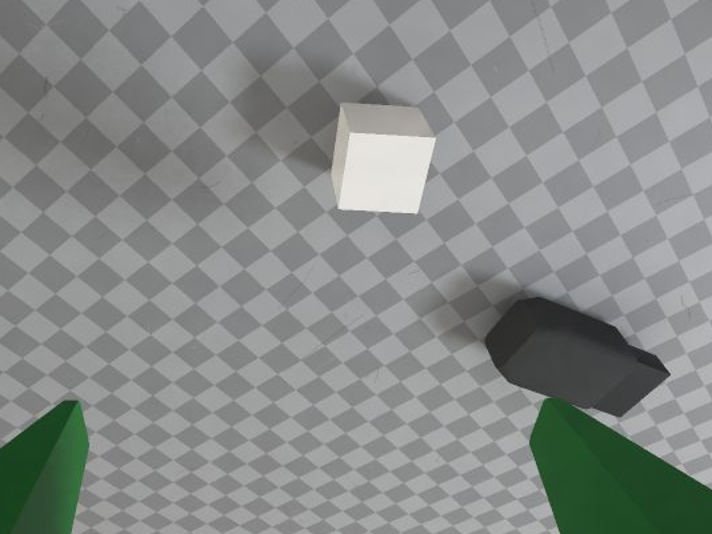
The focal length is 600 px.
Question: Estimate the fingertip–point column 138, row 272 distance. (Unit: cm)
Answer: 7.3 centimetres.

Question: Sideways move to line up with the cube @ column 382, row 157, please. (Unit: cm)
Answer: Right: 1.6 centimetres.

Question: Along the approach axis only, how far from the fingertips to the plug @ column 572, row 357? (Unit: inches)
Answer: 1.4 inches.

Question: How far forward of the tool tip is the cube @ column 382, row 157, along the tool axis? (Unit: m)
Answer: 0.034 metres.

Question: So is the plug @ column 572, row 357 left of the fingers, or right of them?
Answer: Right.

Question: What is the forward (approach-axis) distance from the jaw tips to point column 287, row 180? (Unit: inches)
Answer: 2.1 inches.

